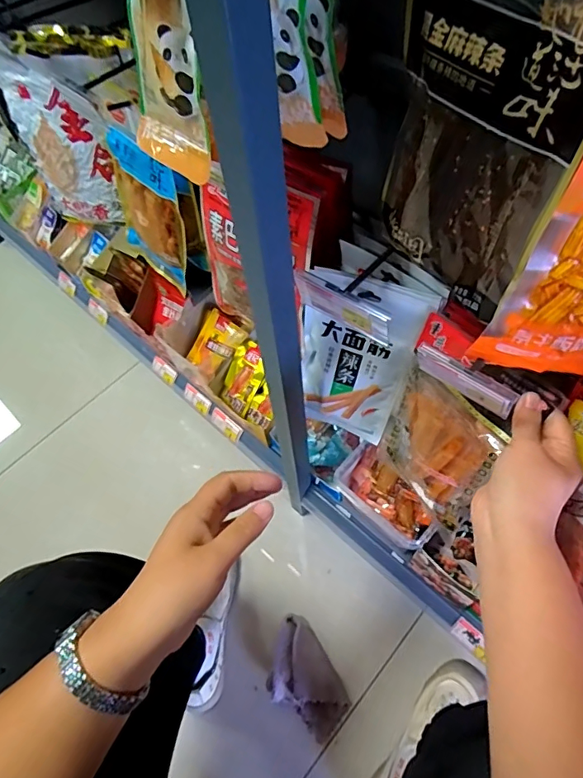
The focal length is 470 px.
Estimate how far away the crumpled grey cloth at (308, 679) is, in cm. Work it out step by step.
Edges: (292, 614), (323, 744)
Physical size ~ 21.5 cm
Size in pixels = sqrt((323 - 292)**2 + (744 - 614)**2) = 134 px
Distance = focal length * physical size / size in pixels = 470 * 21.5 / 134 = 75.4 cm
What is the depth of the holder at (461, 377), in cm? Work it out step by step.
Edges: (417, 350), (513, 408)
Physical size ~ 8.8 cm
Size in pixels = sqrt((513 - 417)**2 + (408 - 350)**2) = 112 px
Distance = focal length * physical size / size in pixels = 470 * 8.8 / 112 = 36.9 cm
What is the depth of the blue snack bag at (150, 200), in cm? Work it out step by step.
Edges: (111, 126), (184, 294)
Physical size ~ 25.4 cm
Size in pixels = sqrt((184 - 111)**2 + (294 - 126)**2) = 183 px
Distance = focal length * physical size / size in pixels = 470 * 25.4 / 183 = 65.2 cm
